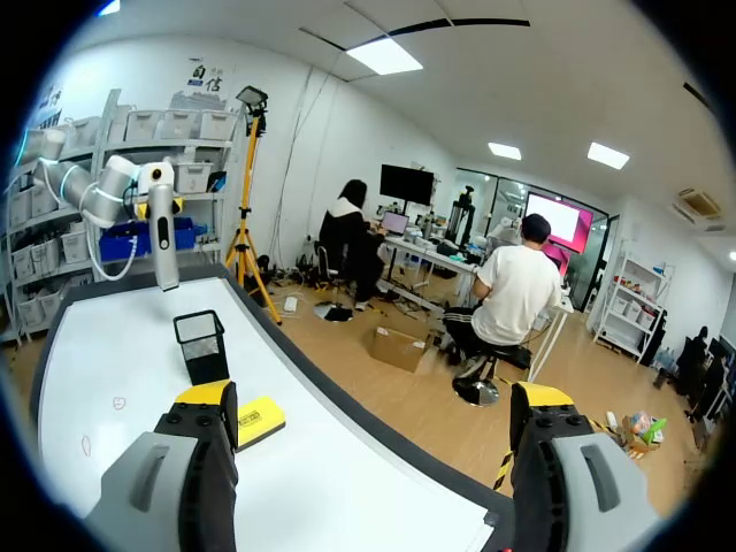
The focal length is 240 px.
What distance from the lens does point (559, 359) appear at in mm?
2017

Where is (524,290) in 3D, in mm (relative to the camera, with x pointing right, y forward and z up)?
(816, 1130, -48)

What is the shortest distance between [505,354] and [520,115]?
2.960 meters

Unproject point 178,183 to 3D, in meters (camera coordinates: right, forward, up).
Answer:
(-1.397, 1.209, 0.702)

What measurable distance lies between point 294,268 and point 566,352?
11.849 ft

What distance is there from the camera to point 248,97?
1.195 meters

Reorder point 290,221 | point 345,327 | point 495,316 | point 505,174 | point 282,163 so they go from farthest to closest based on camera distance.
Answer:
point 505,174 → point 290,221 → point 282,163 → point 345,327 → point 495,316

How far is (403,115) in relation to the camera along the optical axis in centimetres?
341.6

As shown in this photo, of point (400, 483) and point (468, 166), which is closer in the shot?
point (400, 483)

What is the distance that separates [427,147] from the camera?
4.256 metres

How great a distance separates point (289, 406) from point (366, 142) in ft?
11.666

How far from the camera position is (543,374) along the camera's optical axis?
5.743 ft

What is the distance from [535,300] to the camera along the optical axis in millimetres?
1127

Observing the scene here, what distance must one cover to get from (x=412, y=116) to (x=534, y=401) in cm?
442.2

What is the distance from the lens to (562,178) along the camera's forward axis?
3.641 metres

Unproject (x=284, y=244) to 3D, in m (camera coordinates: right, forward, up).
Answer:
(-1.075, 2.761, 0.447)

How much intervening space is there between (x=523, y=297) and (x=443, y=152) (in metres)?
4.791

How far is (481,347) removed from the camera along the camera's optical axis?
139.7cm

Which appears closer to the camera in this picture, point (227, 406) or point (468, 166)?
point (227, 406)

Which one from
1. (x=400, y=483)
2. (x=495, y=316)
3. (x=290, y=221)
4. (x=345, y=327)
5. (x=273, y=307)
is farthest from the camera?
(x=290, y=221)

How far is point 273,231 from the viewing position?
2.578 metres

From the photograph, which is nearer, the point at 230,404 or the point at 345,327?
the point at 230,404

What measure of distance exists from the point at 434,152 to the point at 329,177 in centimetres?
280.5
